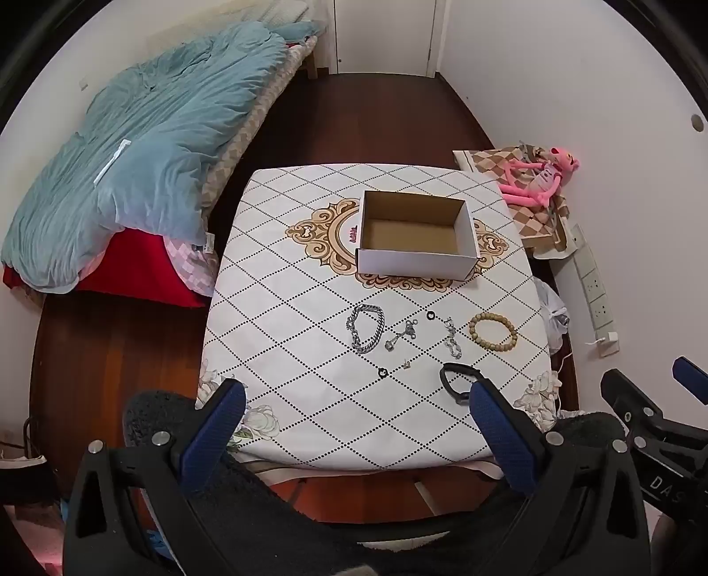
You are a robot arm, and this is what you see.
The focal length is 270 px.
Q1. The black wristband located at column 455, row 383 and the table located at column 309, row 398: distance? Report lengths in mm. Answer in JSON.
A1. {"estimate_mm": 208}

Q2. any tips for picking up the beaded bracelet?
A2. grip it gently, don't stretch or snag it

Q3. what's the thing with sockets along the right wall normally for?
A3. plugging in electrical devices

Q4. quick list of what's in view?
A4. A bed with blue bedding, a table with a patterned cloth, an open box, some jewelry, a black band, a pink plush toy and a power strip.

